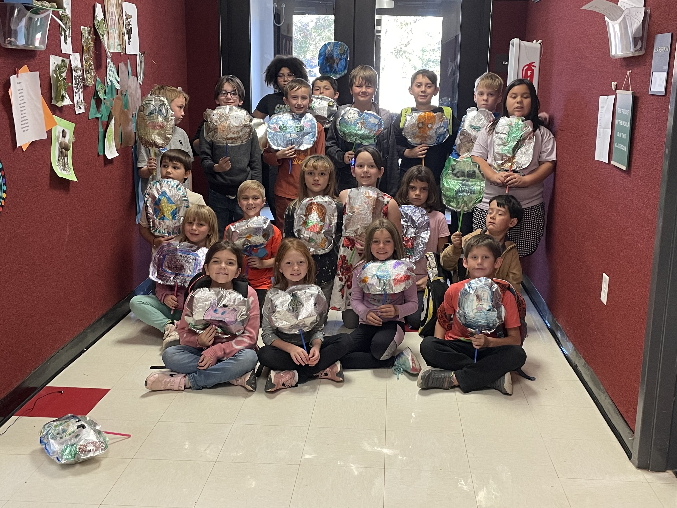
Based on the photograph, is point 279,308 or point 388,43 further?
point 388,43

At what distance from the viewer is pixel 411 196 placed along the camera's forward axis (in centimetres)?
387

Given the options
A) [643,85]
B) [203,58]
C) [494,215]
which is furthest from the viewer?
[203,58]

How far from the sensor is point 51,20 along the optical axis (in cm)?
322

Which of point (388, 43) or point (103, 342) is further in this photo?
point (388, 43)

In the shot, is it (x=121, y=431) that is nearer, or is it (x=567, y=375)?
(x=121, y=431)

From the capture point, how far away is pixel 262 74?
5627 millimetres

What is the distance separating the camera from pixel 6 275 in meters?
2.86

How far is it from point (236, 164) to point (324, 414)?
189 cm

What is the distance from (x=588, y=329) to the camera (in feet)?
10.7

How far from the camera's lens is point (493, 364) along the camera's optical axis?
310 cm

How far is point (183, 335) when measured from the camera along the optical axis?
127 inches

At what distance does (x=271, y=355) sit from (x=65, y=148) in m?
1.42

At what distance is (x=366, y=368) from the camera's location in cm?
340

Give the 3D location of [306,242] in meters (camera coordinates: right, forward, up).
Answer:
(-0.17, 3.68, 0.06)

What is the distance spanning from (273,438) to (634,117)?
1905 mm

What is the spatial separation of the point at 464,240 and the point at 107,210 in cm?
201

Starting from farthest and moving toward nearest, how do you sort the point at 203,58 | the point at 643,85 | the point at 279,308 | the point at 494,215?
the point at 203,58
the point at 494,215
the point at 279,308
the point at 643,85

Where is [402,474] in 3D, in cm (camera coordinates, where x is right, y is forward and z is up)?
(23, 246, -78)

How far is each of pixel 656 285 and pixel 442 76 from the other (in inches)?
139

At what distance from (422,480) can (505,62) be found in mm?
3685

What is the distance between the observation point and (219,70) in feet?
17.7

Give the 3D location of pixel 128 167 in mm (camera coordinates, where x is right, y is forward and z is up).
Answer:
(-1280, 4219, 526)
